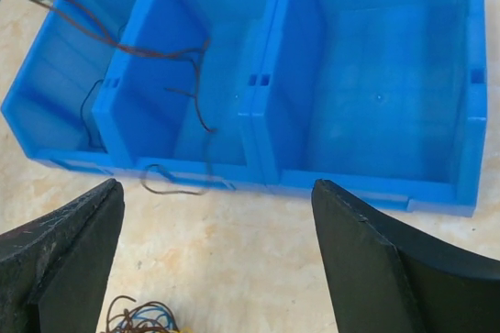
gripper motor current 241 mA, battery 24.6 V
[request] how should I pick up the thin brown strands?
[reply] Pinch lightly, lift slowly, watch for snags.
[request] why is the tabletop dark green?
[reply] It isn't, it's light beige.
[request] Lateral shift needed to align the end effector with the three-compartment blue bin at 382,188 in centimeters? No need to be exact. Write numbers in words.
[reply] right twelve centimetres
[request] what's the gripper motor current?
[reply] The gripper motor current is 241 mA.
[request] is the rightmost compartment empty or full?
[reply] It looks empty in the part we can see.
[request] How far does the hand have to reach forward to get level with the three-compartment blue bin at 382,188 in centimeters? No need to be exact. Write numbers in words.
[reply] seven centimetres
